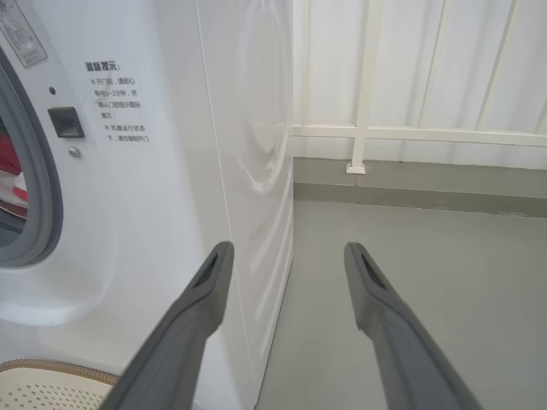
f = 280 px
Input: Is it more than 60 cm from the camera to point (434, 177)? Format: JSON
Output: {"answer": true}
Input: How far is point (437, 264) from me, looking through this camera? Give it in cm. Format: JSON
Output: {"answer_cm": 74.4}
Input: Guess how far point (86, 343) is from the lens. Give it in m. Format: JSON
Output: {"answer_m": 0.335}
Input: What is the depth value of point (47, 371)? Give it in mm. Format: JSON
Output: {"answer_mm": 381}
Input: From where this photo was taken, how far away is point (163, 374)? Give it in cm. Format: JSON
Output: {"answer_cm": 5.6}
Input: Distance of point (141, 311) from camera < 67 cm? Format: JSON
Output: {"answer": true}
